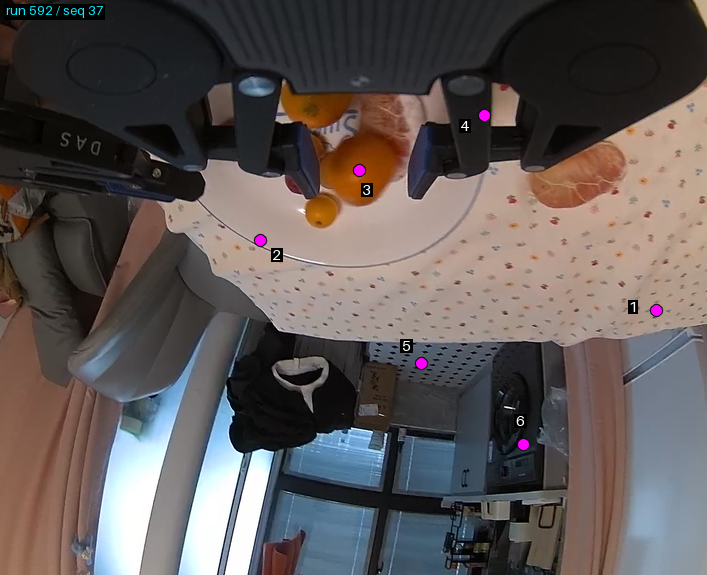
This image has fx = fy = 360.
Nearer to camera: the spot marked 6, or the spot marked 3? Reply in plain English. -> Between the spot marked 6 and the spot marked 3, the one closer to the camera is the spot marked 3.
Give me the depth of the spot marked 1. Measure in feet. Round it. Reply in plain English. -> The distance between the lens and the spot marked 1 is 1 foot.
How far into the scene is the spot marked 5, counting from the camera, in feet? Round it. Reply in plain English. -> The camera sees the spot marked 5 at a depth of 8 feet.
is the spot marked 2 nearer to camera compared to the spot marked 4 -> No
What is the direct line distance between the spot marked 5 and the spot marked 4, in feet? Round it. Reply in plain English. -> Taking depth into account, the spot marked 5 and the spot marked 4 are 8 feet apart.
